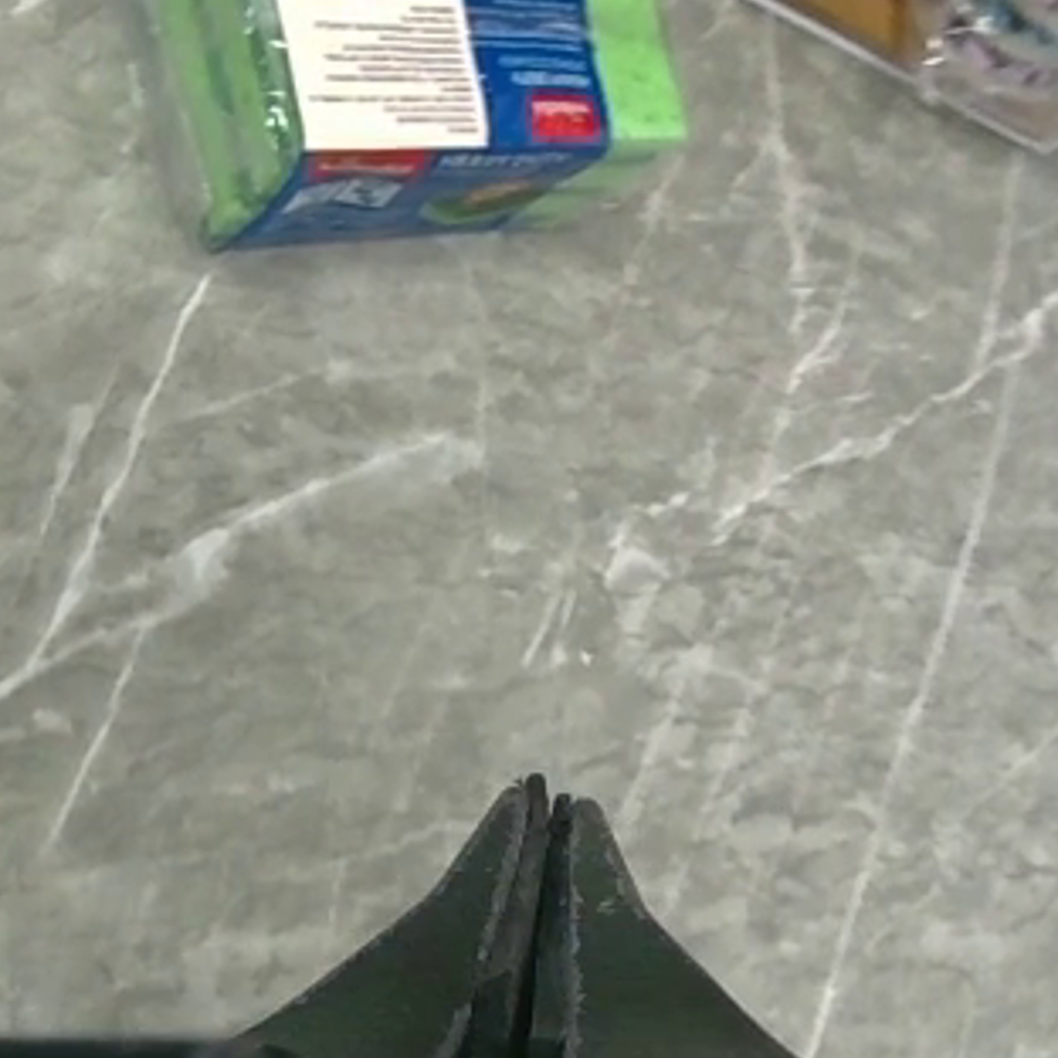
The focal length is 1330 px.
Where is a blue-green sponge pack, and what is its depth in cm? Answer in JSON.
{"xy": [415, 45], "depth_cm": 31.0}
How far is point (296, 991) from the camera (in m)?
0.343
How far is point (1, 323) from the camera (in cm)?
31.3
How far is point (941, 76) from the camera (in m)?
0.493
